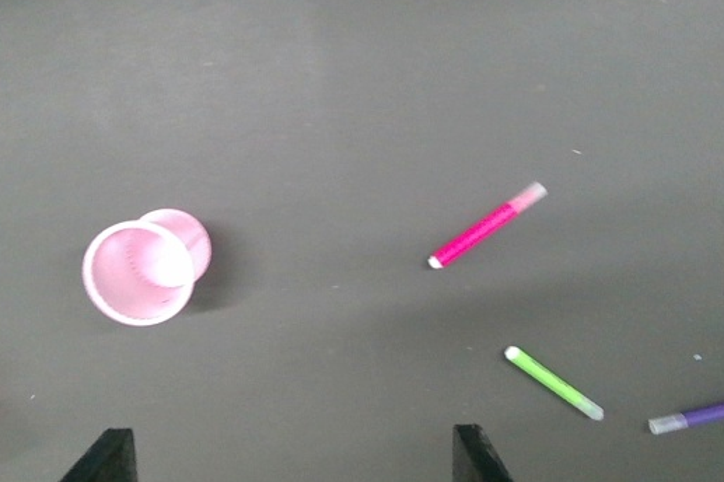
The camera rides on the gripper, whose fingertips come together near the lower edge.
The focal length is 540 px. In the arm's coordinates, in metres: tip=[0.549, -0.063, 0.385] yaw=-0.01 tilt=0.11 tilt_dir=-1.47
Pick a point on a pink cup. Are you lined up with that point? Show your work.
Pink cup: pixel (144, 265)
Spot straight below the gripper: (315, 243)
Gap right in the image ≈ -0.172 m
Gap up in the image ≈ -0.017 m
Image right, in the arm's axes = (cos(yaw), sin(yaw)) = (cos(-0.01), sin(-0.01)) = (1.000, -0.010)
Image up, in the arm's axes = (-sin(yaw), cos(yaw)) = (0.010, 1.000)
Move = gap right · image right + gap up · image up = -0.172 · (1.000, -0.010) + (-0.017) · (0.010, 1.000) = (-0.172, -0.015) m
Target = tip + move = (0.549, -0.063) + (-0.172, -0.015) = (0.377, -0.078) m
Length of the move = √((-0.172)² + (-0.015)²) = 0.173 m
Lined up (within 0.02 m)? 0.173 ≥ 0.02, so no
